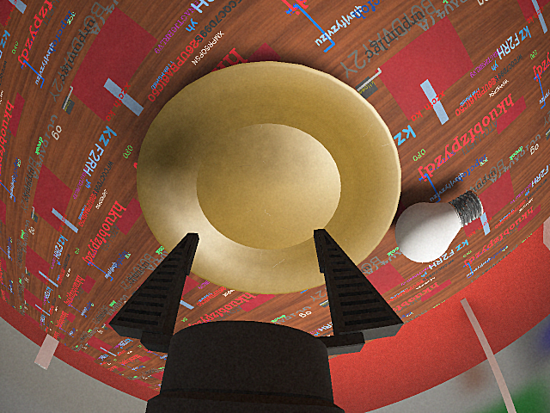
A straight line from the bulb at 434,225 to the plate at 268,175 would be 5.2 inches long.
A straight line from pixel 248,151 to pixel 129,41 would be 4.7 inches long.
A straight line from pixel 272,291 to pixel 238,95 would be 6.9 inches long.
A straight line from pixel 134,282 to pixel 251,310 would be 5.7 inches long.
Along the camera's viewing axis, the plate at 268,175 is 7.5 inches out.
Relative to the camera, the bulb at 434,225 sits at a depth of 6.8 inches.
Seen from the camera, pixel 129,41 lies at a depth of 5.3 inches.
Pixel 528,117 sits 6.1 inches from the camera.
